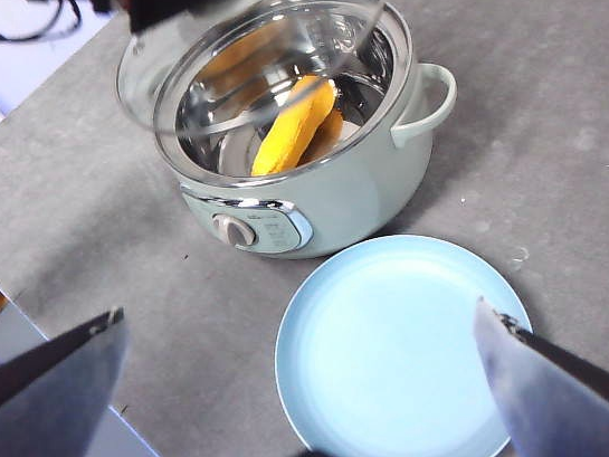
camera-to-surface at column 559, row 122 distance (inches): 18.8
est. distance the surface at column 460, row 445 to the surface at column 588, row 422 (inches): 11.6
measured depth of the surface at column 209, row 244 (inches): 21.2
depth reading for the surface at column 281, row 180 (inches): 14.7
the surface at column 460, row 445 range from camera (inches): 14.0
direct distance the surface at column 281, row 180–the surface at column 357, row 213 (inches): 3.2
